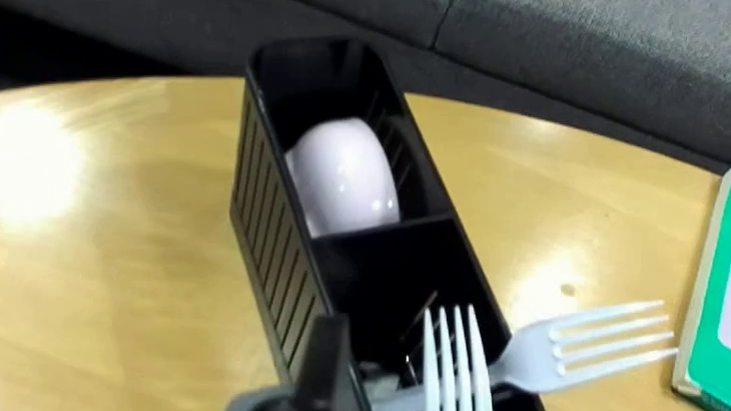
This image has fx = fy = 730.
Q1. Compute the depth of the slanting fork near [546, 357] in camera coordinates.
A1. 0.24 m or so.

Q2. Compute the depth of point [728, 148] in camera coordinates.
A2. 0.91 m or so.

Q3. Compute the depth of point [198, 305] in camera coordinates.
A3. 0.36 m or so.

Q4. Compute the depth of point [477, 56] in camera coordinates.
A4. 0.90 m or so.

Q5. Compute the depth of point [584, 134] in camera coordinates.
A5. 0.52 m or so.

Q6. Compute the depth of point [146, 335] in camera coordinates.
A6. 0.35 m or so.

